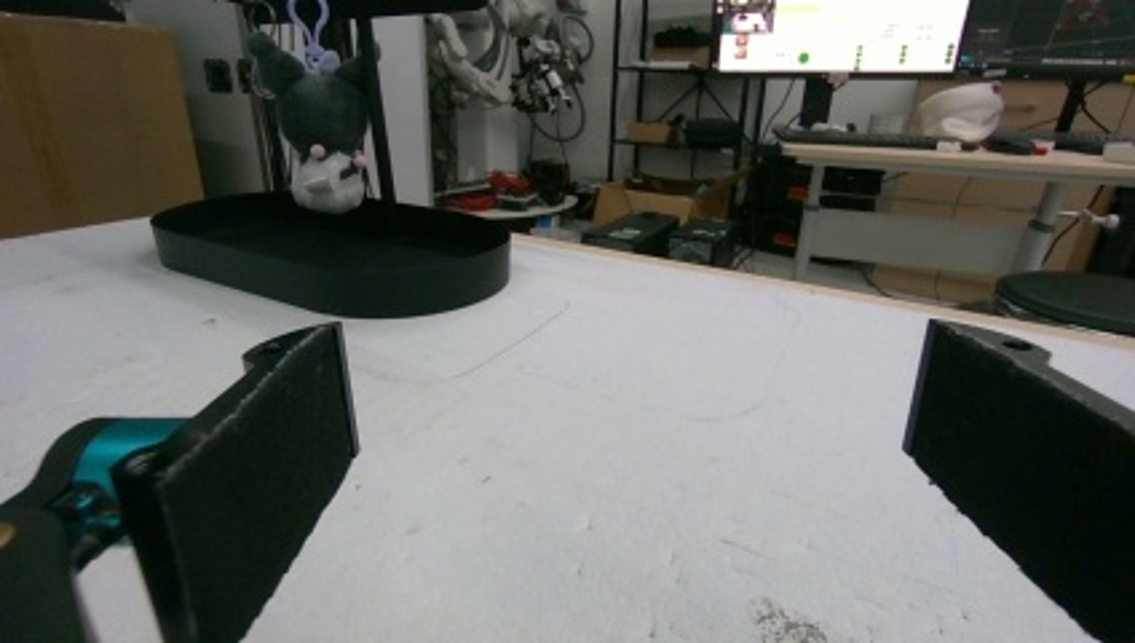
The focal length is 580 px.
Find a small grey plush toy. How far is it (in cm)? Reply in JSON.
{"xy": [319, 100], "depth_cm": 42.3}
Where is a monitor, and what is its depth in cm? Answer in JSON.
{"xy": [777, 36], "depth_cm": 152.5}
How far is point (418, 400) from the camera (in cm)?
25.7
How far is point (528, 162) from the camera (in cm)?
354.6
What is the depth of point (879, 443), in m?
0.23
